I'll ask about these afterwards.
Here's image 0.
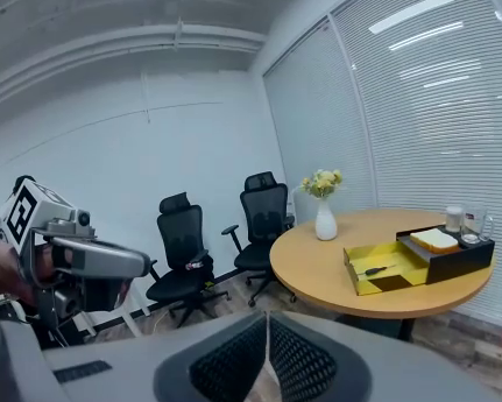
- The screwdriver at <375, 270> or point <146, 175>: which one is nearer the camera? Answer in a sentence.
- Between the screwdriver at <375, 270> and point <146, 175>, the one that comes first in depth is the screwdriver at <375, 270>.
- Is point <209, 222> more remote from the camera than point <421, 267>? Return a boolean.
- true
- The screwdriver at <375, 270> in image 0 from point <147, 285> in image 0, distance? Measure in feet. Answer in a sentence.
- The screwdriver at <375, 270> in image 0 and point <147, 285> in image 0 are 7.0 feet apart.
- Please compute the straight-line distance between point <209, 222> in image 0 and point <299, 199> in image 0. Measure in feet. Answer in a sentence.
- The segment joining point <209, 222> in image 0 and point <299, 199> in image 0 has a length of 3.6 feet.
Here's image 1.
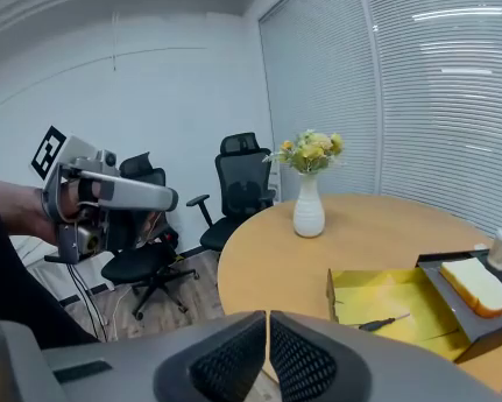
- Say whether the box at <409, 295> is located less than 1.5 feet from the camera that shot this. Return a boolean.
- true
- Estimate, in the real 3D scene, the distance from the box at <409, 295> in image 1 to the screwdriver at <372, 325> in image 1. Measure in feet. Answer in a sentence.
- The straight-line distance between the box at <409, 295> in image 1 and the screwdriver at <372, 325> in image 1 is 0.4 feet.
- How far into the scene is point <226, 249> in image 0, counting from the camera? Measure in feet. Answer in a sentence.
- The z-distance from the camera to point <226, 249> in image 0 is 6.8 feet.
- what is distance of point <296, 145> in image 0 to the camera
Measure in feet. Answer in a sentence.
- The distance from the camera to point <296, 145> in image 0 is 6.1 feet.
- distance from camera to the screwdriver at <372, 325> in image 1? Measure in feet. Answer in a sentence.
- The photo places the screwdriver at <372, 325> in image 1 at a depth of 0.7 feet.
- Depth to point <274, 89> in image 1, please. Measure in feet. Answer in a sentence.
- From the lens, point <274, 89> in image 1 is about 5.2 feet away.
